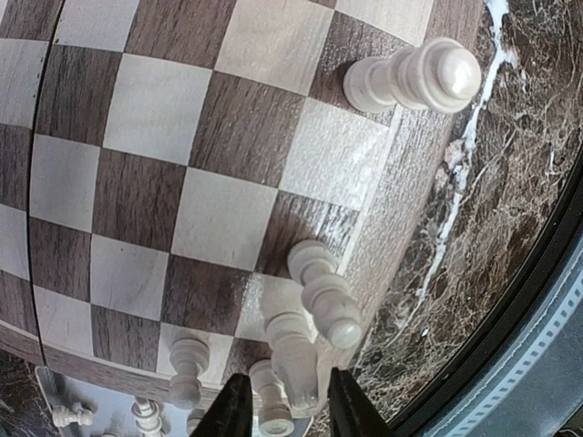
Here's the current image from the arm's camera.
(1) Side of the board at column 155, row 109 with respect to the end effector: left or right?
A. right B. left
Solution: B
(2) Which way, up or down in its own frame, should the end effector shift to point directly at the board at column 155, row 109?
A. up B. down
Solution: A
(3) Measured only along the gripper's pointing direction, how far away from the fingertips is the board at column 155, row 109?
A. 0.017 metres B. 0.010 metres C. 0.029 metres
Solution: C
